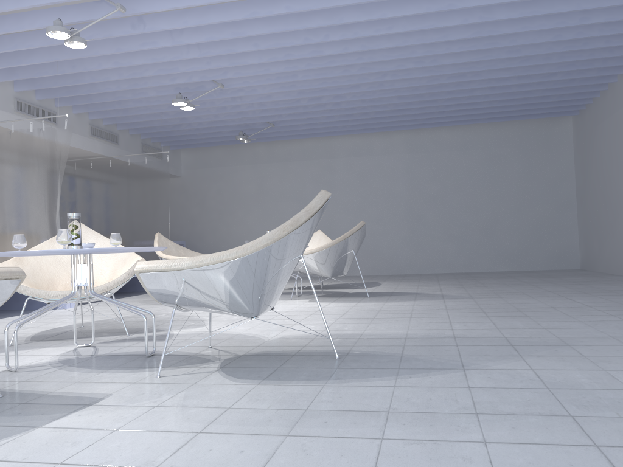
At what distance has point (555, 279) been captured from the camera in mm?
6734

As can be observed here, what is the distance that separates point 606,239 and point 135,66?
6.51 meters

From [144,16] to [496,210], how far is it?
658cm

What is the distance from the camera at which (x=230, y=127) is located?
8.62 metres

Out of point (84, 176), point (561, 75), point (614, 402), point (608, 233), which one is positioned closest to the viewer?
point (614, 402)

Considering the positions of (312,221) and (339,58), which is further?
(339,58)

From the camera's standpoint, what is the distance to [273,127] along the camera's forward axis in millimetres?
8832

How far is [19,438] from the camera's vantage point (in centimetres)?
149

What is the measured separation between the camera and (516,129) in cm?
913

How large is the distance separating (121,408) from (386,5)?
4031mm

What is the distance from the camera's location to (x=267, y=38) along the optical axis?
5213 mm

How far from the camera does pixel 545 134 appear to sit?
355 inches

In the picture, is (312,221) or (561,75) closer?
(312,221)

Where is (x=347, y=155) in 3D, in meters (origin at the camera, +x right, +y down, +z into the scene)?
(0.65, -1.40, 9.73)

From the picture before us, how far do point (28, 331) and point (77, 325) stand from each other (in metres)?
0.35

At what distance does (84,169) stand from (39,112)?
4.85ft

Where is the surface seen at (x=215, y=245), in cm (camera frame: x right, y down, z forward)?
(-183, 24, 1023)

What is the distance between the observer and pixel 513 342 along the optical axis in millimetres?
2628

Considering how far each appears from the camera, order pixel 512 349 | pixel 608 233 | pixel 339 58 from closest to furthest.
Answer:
pixel 512 349 < pixel 339 58 < pixel 608 233

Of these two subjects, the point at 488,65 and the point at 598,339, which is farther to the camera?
the point at 488,65

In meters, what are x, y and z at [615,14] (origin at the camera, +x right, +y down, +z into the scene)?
(2.75, -1.98, 4.88)

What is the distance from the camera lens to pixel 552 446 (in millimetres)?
1278

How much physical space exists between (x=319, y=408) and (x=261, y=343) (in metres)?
1.26
